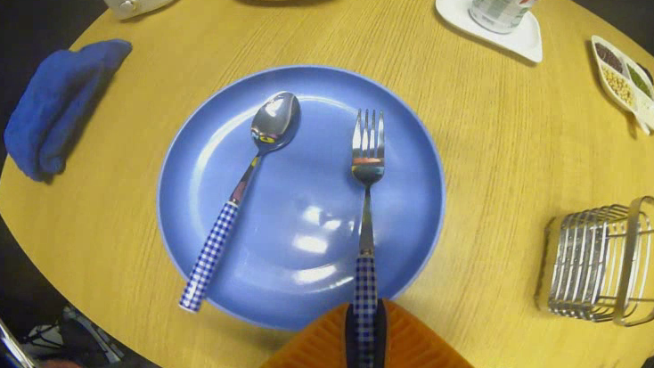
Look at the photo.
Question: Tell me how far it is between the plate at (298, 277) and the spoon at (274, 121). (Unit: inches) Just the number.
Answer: 5.1

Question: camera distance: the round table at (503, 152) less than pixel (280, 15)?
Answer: Yes

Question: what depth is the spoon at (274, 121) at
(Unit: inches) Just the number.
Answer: 8.3

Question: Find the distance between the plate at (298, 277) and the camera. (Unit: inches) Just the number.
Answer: 7.6

